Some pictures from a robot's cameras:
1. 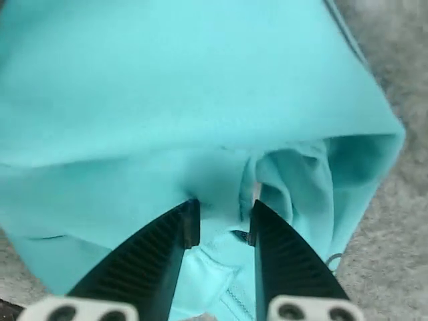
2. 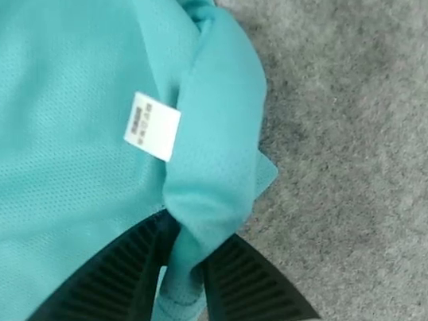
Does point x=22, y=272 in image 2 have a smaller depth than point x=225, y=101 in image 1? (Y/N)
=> N
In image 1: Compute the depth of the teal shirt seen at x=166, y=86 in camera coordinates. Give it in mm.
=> 114
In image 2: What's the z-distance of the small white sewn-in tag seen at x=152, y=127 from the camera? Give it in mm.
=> 124
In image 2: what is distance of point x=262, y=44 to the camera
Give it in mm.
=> 151
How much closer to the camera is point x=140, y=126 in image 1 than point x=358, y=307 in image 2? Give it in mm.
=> 88
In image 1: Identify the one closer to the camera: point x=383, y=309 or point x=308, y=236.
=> point x=308, y=236
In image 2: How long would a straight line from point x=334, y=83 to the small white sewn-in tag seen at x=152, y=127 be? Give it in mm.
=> 90
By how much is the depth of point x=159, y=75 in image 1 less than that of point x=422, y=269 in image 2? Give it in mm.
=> 98
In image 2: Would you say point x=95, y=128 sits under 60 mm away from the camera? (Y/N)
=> N
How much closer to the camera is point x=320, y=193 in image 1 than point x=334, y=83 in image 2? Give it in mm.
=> 32
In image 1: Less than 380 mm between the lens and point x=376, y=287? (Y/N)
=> Y
